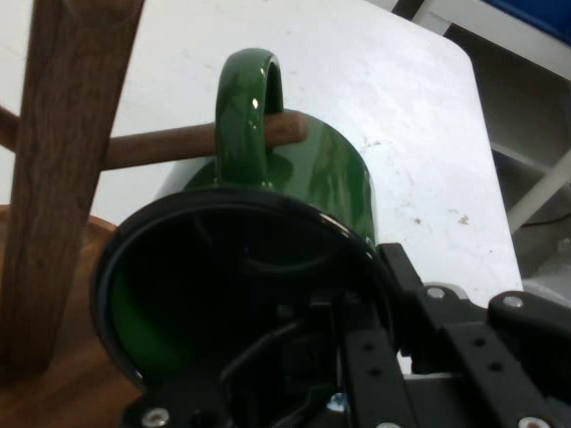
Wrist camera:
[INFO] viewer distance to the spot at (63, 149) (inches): 6
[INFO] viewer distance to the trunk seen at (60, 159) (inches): 7
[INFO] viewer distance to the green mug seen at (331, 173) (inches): 7
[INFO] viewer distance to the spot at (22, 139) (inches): 6
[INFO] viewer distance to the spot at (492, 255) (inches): 18
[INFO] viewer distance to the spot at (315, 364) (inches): 6
